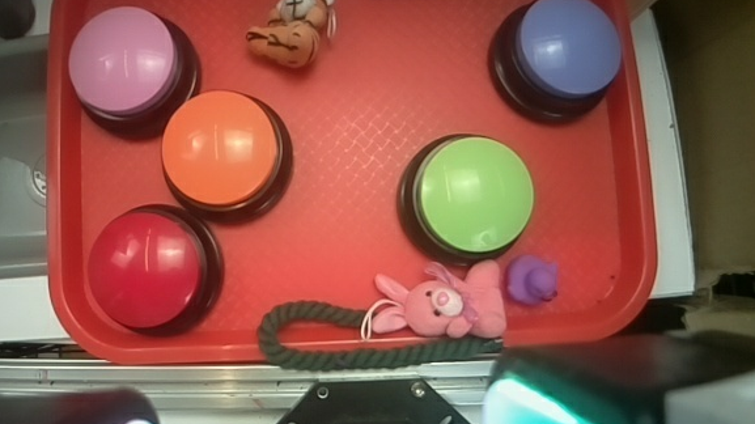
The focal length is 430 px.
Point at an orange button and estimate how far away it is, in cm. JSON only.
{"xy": [223, 149], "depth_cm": 26.1}
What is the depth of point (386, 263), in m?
0.288
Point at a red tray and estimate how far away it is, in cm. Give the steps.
Location: (353, 113)
Opposite edges: (49, 152), (647, 152)
Size in the image = 647 - 49 = 598 px
Real size: about 40.5 cm
Distance from the camera = focal length * real size / size in the image = 430 * 40.5 / 598 = 29.1 cm
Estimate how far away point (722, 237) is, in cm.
28.4
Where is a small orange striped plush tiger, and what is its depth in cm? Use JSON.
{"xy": [292, 30], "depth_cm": 26.6}
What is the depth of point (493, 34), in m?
0.299
